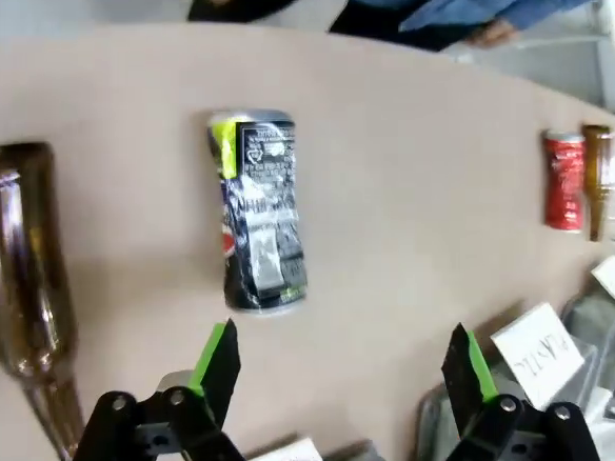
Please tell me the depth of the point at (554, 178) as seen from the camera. About 42.9 cm
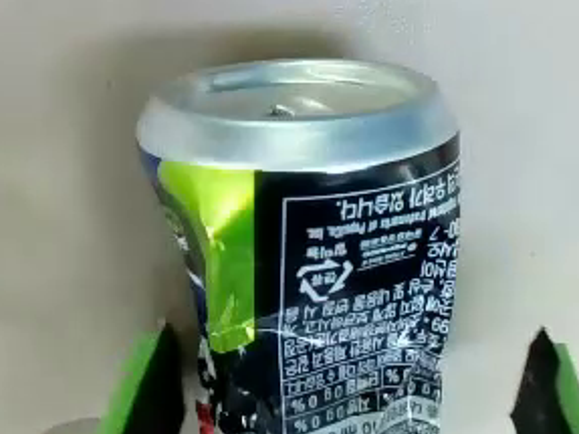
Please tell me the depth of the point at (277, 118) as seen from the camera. About 10.9 cm
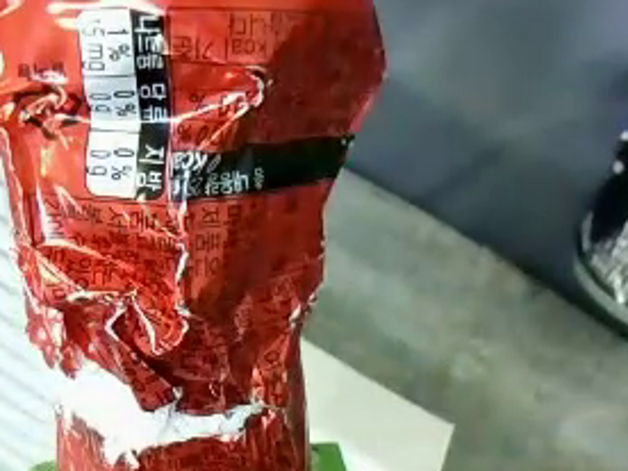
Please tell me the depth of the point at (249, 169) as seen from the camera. About 9.7 cm
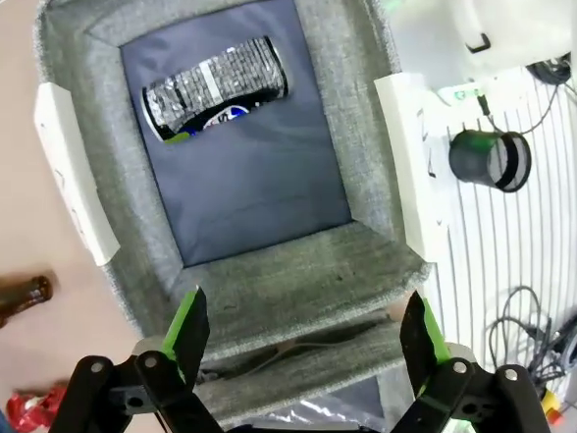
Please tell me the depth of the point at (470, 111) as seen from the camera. About 40.2 cm
